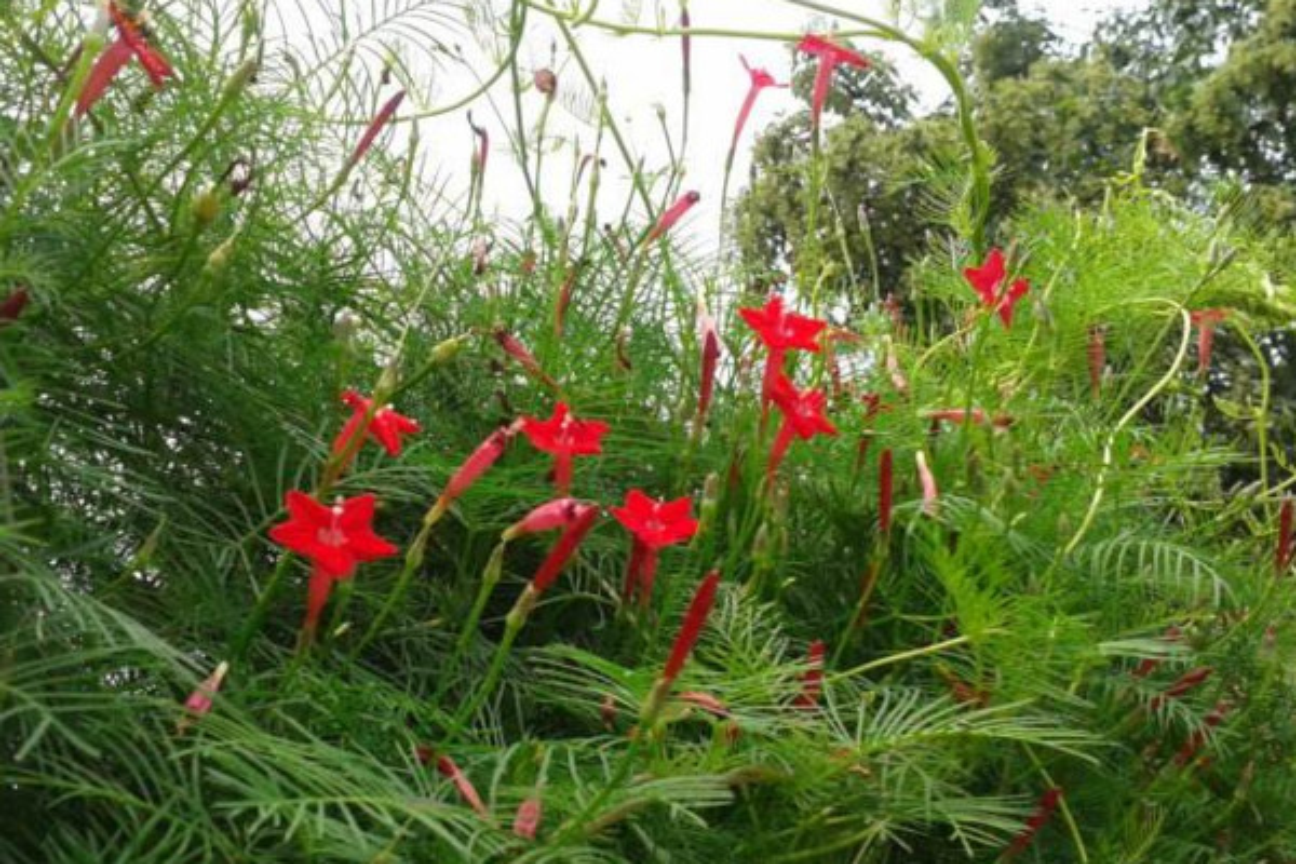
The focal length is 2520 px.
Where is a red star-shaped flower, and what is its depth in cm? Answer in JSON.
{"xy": [564, 441], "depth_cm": 55.0}
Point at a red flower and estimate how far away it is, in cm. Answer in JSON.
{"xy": [329, 543], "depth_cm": 48.0}
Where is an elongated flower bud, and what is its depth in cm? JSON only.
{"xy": [692, 627], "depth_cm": 48.1}
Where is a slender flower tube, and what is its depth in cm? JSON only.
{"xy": [750, 102], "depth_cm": 70.9}
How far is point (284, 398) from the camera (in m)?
0.574
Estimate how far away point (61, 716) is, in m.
0.468
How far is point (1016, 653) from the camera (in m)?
0.584
